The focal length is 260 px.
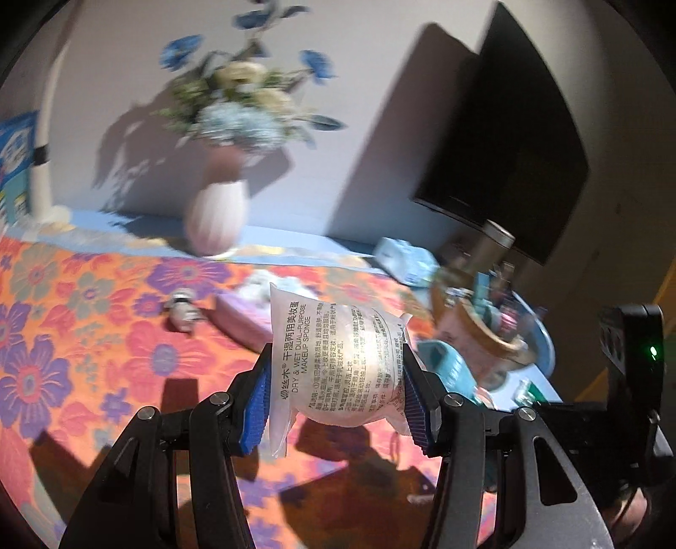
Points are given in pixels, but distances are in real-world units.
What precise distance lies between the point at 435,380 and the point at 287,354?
0.186 feet

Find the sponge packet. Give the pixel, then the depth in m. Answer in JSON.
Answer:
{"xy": [338, 363], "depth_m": 0.096}

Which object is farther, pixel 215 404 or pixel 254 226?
pixel 254 226

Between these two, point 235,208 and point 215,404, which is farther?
point 235,208

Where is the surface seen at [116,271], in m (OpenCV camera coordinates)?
(-0.277, -0.013, 0.243)

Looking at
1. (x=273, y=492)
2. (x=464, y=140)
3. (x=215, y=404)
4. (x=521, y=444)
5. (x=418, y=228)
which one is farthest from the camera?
(x=418, y=228)

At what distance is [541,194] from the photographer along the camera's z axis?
0.600 m

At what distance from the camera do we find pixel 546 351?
456 millimetres

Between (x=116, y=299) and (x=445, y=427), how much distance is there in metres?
0.321

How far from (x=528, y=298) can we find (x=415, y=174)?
58.07 inches

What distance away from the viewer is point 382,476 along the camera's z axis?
7.35 inches

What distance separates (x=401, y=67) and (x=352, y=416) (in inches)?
21.81

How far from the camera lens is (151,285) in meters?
0.258

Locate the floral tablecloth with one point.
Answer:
(97,338)

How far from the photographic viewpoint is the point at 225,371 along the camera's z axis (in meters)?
0.221

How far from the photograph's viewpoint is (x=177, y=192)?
38.5cm

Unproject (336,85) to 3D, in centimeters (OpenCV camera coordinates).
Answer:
(0.2, -34.5, 36.1)

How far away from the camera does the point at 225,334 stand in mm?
257

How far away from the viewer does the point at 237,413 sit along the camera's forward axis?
6.7 cm
